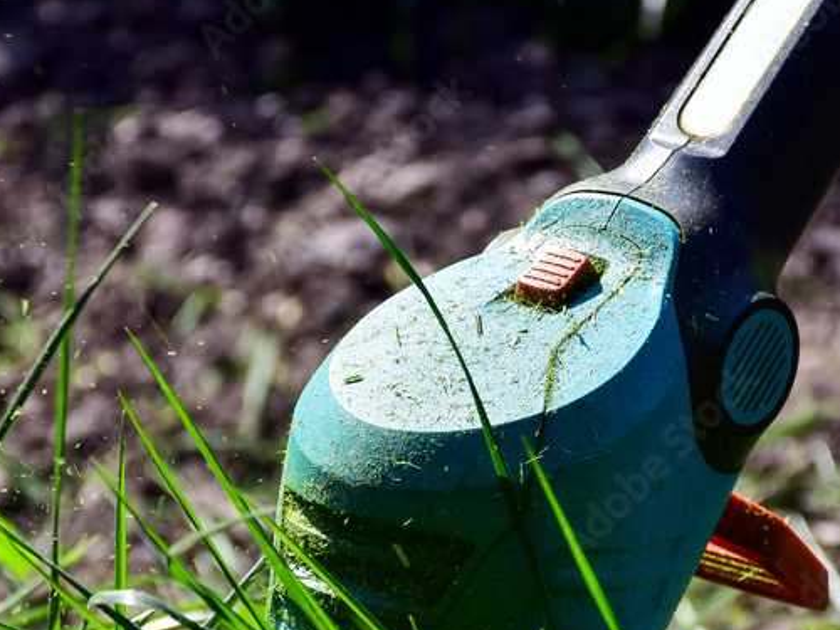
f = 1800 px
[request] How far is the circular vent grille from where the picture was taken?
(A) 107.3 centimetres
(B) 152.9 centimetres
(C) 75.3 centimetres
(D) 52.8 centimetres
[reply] (D)
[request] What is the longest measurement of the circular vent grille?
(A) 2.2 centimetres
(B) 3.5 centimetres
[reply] (B)
